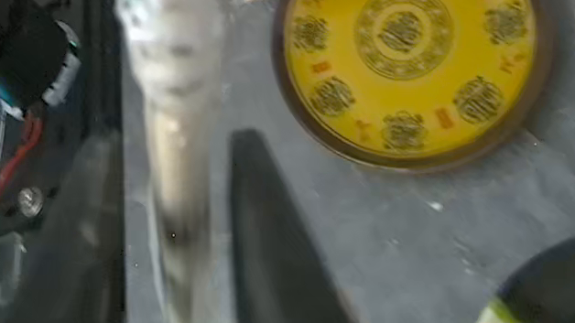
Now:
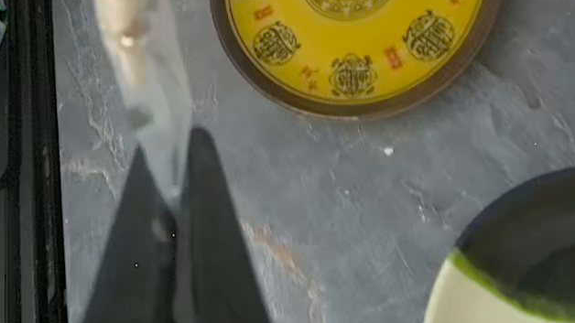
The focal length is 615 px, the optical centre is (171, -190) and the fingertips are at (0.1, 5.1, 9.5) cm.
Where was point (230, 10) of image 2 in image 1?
[289, 62]
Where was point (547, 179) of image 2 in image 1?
out of view
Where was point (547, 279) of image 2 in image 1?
out of view
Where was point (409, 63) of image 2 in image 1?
[458, 124]
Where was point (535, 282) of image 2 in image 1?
out of view
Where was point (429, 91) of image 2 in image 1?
[476, 151]
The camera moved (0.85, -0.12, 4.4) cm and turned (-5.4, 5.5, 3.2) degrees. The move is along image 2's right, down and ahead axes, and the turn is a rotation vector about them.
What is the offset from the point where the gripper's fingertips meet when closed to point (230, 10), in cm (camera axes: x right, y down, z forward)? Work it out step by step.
In image 1: (289, 62)
Lens distortion: small, but non-square pixels can throw off triangulation
Depth ≈ 34.0 cm
Right of the camera ≈ 3.2 cm
Down from the camera ≈ 10.3 cm
Offset = (right, down, depth) - fingertips = (3.2, 10.3, 34.0) - (0.1, 5.1, 9.5) = (3.1, 5.2, 24.5) cm
Between the fingers? no
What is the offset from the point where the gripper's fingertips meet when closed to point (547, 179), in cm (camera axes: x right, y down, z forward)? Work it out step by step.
In image 1: out of view, so can't triangulate
Depth ≈ 22.4 cm
Right of the camera ≈ 13.8 cm
Down from the camera ≈ 12.6 cm
Offset = (right, down, depth) - fingertips = (13.8, 12.6, 22.4) - (0.1, 5.1, 9.5) = (13.7, 7.5, 12.9) cm
Between the fingers? no
